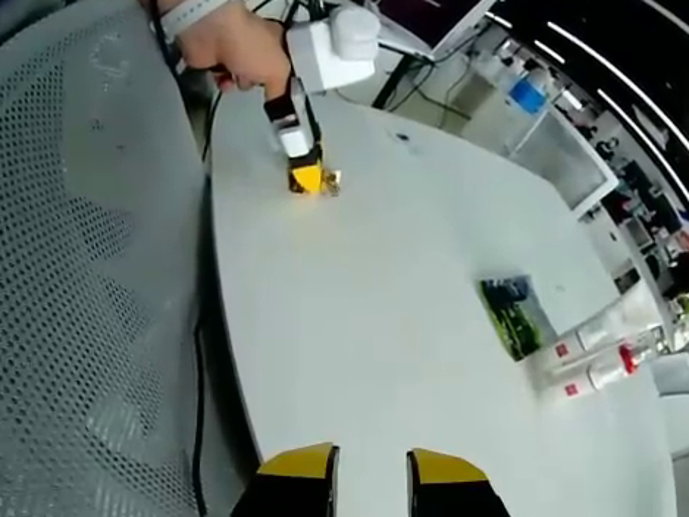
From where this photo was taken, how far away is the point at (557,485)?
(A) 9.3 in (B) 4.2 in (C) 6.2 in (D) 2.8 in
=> A
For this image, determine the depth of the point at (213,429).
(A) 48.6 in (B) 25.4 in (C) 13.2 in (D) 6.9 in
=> D
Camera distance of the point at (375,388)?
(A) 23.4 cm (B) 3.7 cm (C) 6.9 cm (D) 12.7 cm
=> A
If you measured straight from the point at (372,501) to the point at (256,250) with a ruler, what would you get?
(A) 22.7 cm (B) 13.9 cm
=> A
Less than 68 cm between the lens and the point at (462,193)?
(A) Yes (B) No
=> A
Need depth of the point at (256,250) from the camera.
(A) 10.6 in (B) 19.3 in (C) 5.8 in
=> A
